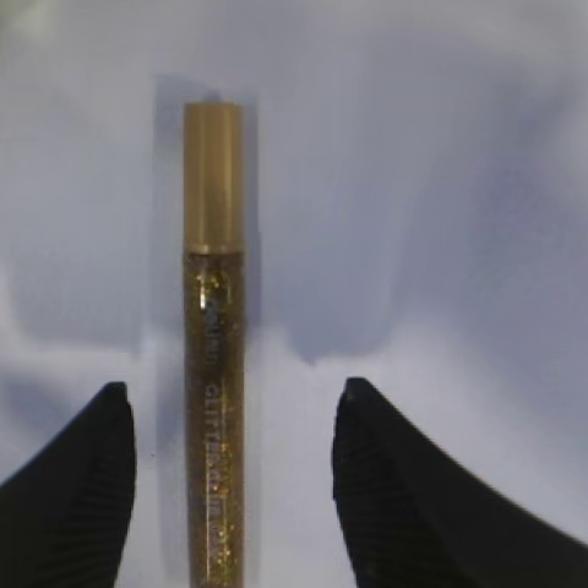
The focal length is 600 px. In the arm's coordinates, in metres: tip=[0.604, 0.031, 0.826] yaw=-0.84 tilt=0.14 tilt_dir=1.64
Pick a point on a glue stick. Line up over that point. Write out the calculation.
Glue stick: pixel (212, 343)
Spot straight below the gripper: (237, 358)
Error right in the picture: about -0.005 m
Error up in the picture: about 0.003 m
Picture right, in the arm's axes = (cos(yaw), sin(yaw)) = (cos(-0.84), sin(-0.84)) = (0.667, -0.745)
Picture up, in the arm's axes = (-sin(yaw), cos(yaw)) = (0.745, 0.667)
Move = error right * picture right + error up * picture up = -0.005 * (0.667, -0.745) + 0.003 * (0.745, 0.667) = (-0.001, 0.006) m
New position = tip + move = (0.604, 0.031) + (-0.001, 0.006) = (0.603, 0.037) m
Length of the move = sqrt((-0.001)^2 + 0.006^2) = 0.006 m
Lined up to begin with (within 0.02 m)? 0.006 < 0.02, so yes
